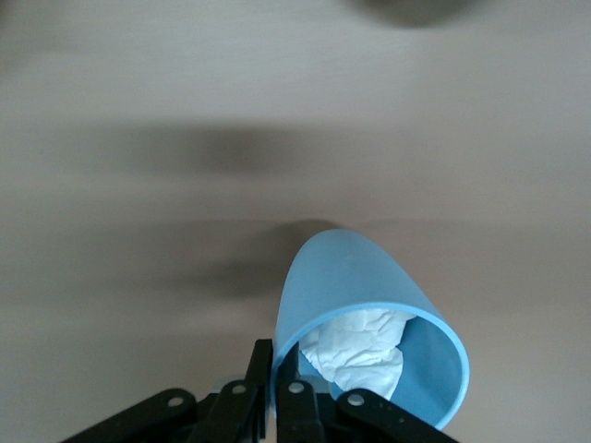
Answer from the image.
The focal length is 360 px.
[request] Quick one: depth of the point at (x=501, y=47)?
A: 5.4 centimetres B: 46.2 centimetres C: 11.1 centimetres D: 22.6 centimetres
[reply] D
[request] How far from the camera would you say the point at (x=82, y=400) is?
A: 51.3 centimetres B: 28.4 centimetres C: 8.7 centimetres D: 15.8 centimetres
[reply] B
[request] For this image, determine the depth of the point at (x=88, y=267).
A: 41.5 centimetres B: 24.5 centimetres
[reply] B
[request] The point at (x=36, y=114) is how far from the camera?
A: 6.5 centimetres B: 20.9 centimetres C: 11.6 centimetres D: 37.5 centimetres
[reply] B
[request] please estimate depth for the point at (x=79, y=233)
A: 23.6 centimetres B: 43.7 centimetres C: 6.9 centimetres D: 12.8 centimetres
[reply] A
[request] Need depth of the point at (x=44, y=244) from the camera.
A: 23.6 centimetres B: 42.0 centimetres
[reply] A
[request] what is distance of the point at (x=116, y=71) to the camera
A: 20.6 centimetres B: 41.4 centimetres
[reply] A
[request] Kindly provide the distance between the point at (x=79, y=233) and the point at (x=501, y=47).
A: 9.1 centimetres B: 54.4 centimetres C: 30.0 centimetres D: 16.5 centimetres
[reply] C
